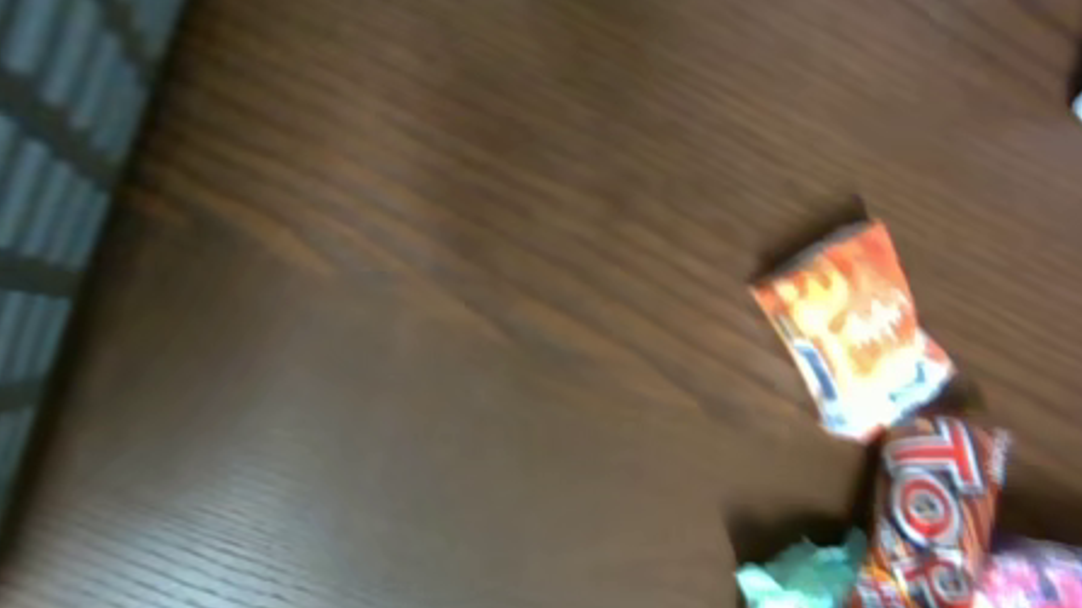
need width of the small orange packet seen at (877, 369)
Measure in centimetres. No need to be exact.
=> ~5 centimetres.
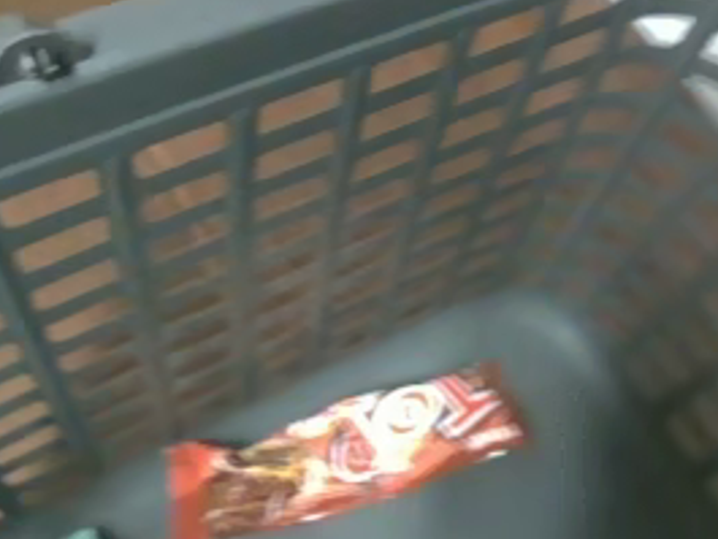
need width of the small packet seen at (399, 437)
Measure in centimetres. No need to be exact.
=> ~5 centimetres.
